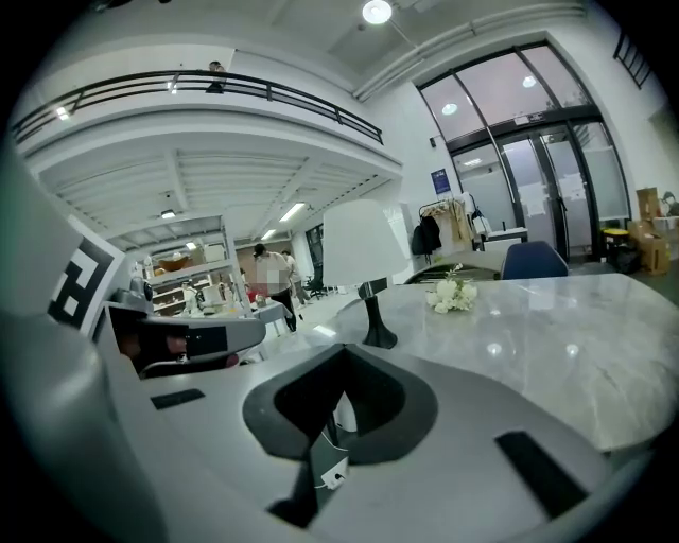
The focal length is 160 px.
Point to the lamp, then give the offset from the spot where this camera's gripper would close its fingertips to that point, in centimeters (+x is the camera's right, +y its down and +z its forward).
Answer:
(362, 246), offset (4.4, -9.2, 22.1)

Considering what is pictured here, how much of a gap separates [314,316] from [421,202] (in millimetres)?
3310

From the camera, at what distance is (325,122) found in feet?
5.602

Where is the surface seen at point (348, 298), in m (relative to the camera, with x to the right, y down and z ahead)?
(0.119, 0.895, 4.255)

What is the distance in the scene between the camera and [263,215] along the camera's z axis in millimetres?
4232

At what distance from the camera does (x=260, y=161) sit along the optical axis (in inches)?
79.99

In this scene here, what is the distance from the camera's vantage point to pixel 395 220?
10.285 ft

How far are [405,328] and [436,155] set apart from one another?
11.381 ft

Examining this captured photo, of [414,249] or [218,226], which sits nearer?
[218,226]

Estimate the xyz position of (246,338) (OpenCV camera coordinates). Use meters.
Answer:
(-0.079, 0.060, 0.112)

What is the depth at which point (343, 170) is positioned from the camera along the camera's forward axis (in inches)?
116.77

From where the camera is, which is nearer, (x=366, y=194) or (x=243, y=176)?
(x=243, y=176)

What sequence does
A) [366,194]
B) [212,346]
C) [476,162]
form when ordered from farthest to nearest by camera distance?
[366,194]
[476,162]
[212,346]

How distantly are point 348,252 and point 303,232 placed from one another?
5336mm

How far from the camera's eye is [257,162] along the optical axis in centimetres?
202.4

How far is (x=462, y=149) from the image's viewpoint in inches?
89.03

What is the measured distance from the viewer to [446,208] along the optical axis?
2482 millimetres

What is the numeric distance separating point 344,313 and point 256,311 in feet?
6.320
